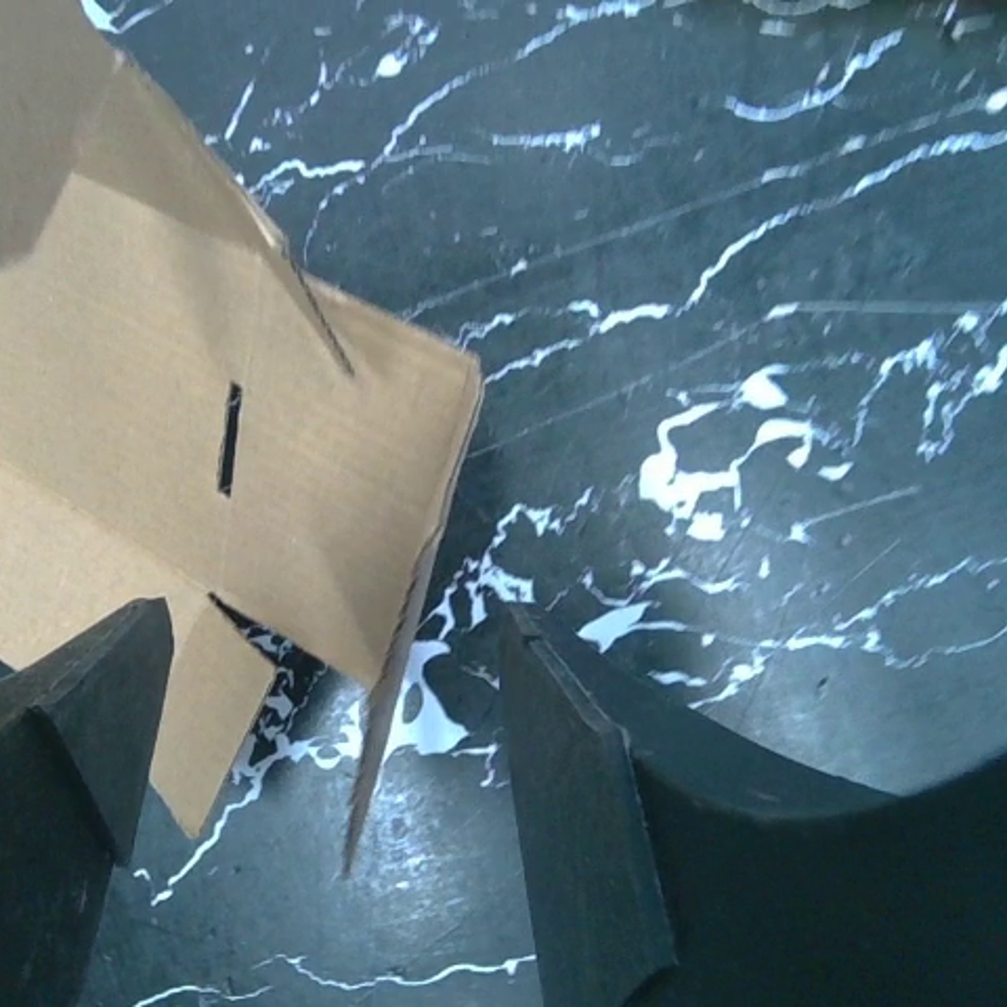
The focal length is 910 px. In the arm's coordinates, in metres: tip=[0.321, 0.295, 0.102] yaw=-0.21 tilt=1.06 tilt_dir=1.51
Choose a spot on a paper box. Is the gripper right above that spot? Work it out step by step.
Paper box: pixel (87, 414)
Spot straight below the gripper: (400, 630)
Offset right in the image ≈ -0.079 m
Offset up in the image ≈ 0.055 m
Image right, in the arm's axes = (cos(yaw), sin(yaw)) = (cos(-0.21), sin(-0.21)) = (0.978, -0.208)
Image up, in the arm's axes = (-sin(yaw), cos(yaw)) = (0.208, 0.978)
Move = offset right * image right + offset up * image up = -0.079 * (0.978, -0.208) + 0.055 * (0.208, 0.978) = (-0.066, 0.070) m
New position = tip + move = (0.321, 0.295) + (-0.066, 0.070) = (0.255, 0.365) m
Distance to move = sqrt((-0.066)^2 + 0.070^2) = 0.096 m
Lined up (within 0.02 m)? 0.096 >= 0.02, so no
